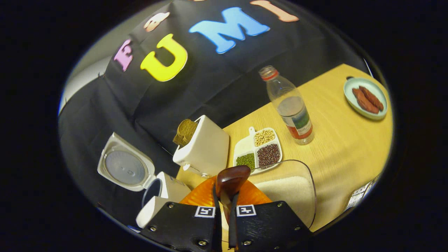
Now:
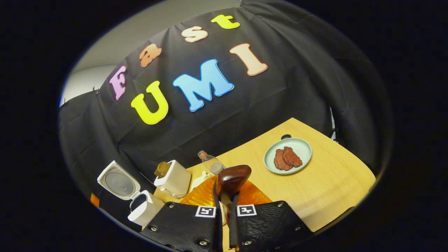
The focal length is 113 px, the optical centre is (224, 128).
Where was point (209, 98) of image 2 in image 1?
[241, 37]
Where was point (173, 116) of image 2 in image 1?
[194, 65]
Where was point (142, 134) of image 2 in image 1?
[157, 95]
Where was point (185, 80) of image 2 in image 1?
[205, 25]
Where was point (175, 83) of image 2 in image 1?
[192, 30]
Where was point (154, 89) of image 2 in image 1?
[166, 41]
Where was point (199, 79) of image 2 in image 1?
[224, 22]
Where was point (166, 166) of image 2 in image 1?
[190, 125]
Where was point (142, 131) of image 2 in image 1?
[157, 92]
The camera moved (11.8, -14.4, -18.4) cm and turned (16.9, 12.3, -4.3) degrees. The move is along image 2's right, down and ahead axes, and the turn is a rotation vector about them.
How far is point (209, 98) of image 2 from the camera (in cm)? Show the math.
In image 1: (241, 37)
Lens distortion: too large to triangulate
Depth by eye ≈ 68.1 cm
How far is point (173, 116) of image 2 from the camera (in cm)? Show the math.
In image 1: (194, 65)
Lens distortion: too large to triangulate
Depth by eye ≈ 71.8 cm
